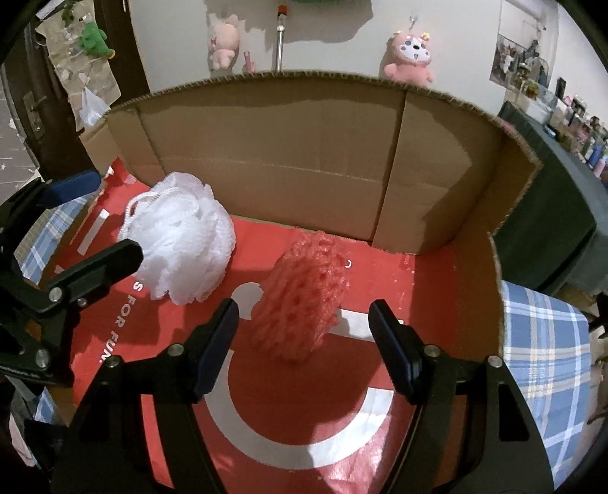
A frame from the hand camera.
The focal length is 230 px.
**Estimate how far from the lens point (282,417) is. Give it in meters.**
0.125 m

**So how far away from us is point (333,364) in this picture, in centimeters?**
14.8 cm

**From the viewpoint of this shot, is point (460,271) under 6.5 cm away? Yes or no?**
no

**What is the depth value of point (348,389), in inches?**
5.4 in

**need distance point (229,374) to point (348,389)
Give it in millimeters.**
84 mm

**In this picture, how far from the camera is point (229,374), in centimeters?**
14.3 cm

